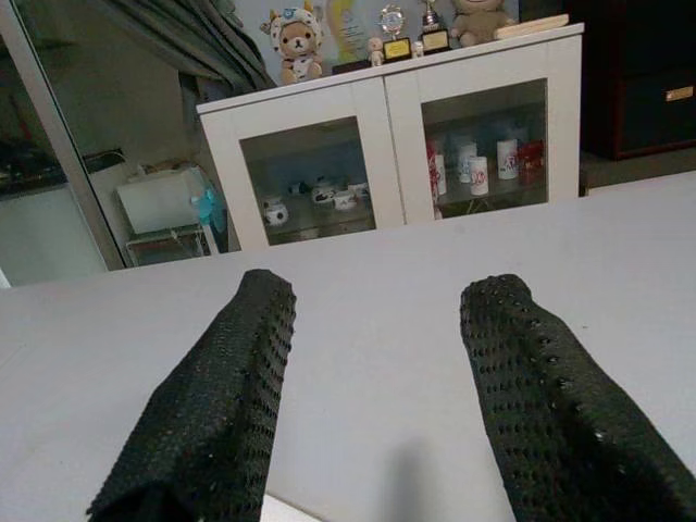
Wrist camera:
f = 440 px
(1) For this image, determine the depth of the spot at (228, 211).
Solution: 38.0 inches
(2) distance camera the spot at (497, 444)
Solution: 3.4 inches
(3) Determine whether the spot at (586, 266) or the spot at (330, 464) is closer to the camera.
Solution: the spot at (330, 464)
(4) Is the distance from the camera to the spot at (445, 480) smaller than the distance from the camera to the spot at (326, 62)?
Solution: yes
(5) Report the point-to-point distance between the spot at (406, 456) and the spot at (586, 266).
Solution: 8.7 inches
